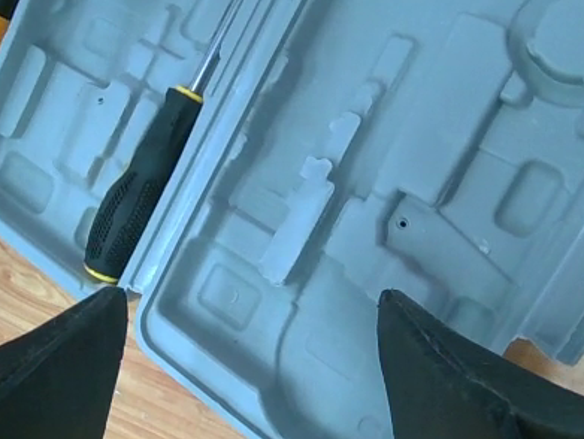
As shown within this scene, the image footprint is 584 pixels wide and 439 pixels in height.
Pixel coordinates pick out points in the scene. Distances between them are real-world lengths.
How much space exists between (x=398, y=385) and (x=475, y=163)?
0.095 meters

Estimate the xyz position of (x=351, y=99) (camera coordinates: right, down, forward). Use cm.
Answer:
(2.2, -4.5, 21.7)

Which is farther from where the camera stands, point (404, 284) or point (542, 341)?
point (404, 284)

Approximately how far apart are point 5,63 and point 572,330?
0.254m

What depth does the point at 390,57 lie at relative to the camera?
21.3 centimetres

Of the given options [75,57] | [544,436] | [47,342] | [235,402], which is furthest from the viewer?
[75,57]

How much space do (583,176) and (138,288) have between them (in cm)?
16.3

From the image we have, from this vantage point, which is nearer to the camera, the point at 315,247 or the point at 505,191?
the point at 505,191

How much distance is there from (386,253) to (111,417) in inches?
5.82

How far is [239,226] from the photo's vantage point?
0.228 metres

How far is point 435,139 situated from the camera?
19.3 centimetres

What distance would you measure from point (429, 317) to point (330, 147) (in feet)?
0.326

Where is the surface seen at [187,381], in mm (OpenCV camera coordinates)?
(-39, 61, 215)

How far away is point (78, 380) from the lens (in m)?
0.112

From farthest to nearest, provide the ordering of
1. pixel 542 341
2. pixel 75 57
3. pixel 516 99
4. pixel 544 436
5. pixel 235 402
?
1. pixel 75 57
2. pixel 235 402
3. pixel 516 99
4. pixel 542 341
5. pixel 544 436

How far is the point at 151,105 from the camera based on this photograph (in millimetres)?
236

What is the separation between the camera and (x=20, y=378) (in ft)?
0.285

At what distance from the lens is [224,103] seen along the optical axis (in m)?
0.219

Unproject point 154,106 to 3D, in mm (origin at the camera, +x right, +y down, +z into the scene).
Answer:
(-56, -46, 236)

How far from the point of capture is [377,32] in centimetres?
21.7

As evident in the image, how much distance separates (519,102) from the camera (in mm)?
187

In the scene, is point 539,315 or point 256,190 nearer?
point 539,315
